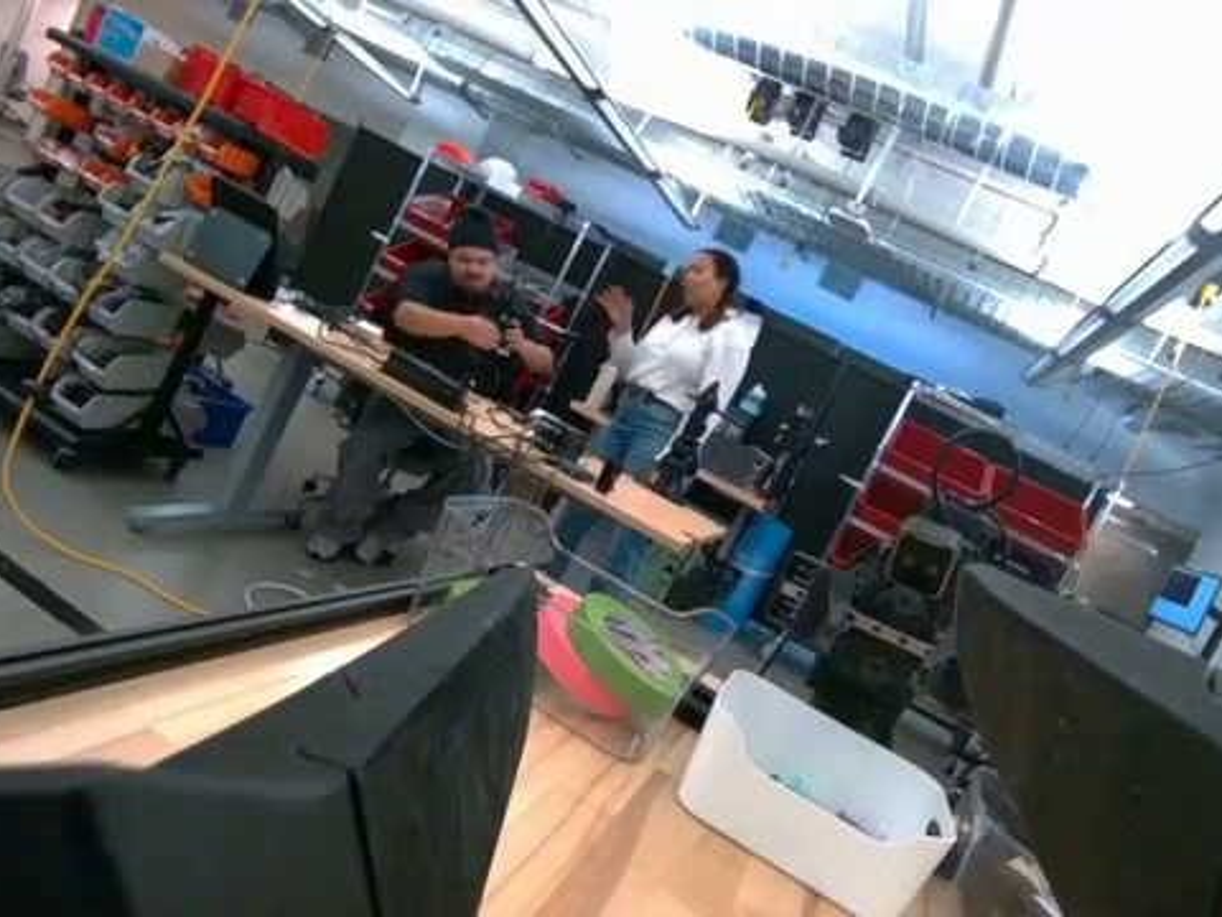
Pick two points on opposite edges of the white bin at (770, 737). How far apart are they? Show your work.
Physical size ~ 18.4 cm
Edges: (701, 734), (933, 868)
Size in pixels = sqrt((933 - 701)**2 + (868 - 734)**2) = 268 px
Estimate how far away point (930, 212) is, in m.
4.505
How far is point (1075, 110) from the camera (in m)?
3.662
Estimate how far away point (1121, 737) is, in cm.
7.3
